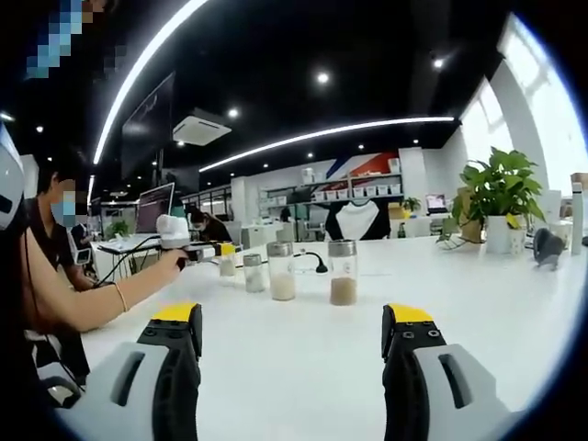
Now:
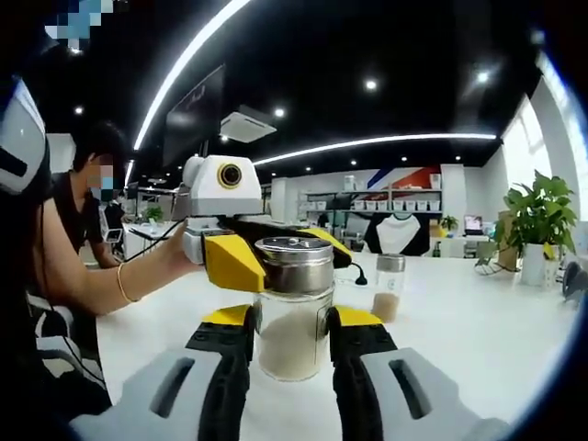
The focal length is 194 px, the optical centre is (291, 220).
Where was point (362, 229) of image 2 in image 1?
[324, 219]
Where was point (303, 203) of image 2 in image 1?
[264, 200]
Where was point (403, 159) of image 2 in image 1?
[360, 147]
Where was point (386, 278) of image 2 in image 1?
[340, 263]
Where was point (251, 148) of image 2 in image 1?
[207, 150]
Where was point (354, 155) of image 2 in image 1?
[310, 148]
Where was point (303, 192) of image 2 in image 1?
[263, 189]
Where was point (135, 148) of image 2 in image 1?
[94, 163]
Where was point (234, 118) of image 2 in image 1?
[189, 123]
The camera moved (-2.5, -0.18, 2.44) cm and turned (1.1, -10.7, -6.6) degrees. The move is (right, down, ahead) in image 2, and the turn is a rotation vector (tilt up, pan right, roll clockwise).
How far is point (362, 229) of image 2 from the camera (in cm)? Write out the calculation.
Match in image 1: (324, 219)
Lens distortion: small
Corrected for the turn = (324, 219) rotated by (-1.1, 10.7, 6.6) degrees = (363, 229)
Disparity in x = 363 - 362 = 1 px, too small to triangulate
Depth ≈ 478.9 cm
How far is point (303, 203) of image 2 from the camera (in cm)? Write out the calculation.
Match in image 1: (264, 200)
Lens distortion: small
Corrected for the turn = (264, 200) rotated by (-1.1, 10.7, 6.6) degrees = (303, 203)
Disparity in x = 303 - 303 = 0 px, too small to triangulate
Depth ≈ 574.6 cm
